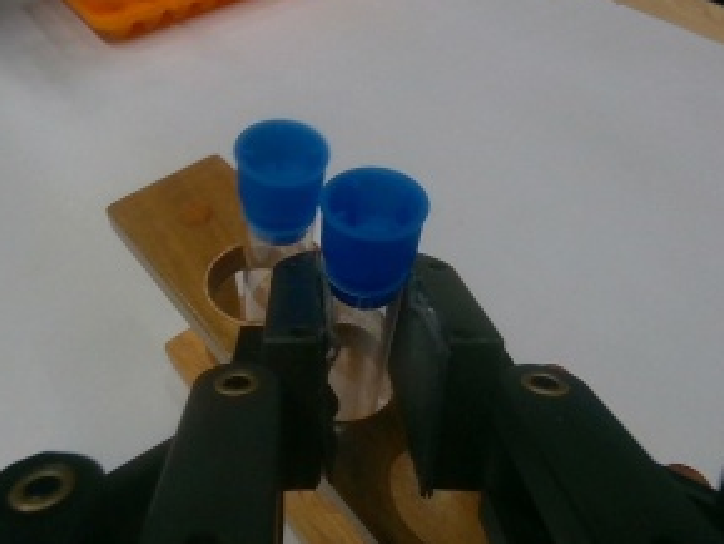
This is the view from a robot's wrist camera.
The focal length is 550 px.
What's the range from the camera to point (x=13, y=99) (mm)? 304 mm.
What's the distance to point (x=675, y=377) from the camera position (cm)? 21.5 cm.
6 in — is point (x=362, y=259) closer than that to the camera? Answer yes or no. Yes.
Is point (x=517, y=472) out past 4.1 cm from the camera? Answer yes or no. Yes.
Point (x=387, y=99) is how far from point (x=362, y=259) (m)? 0.265 m.
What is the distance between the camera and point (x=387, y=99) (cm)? 31.8 cm.
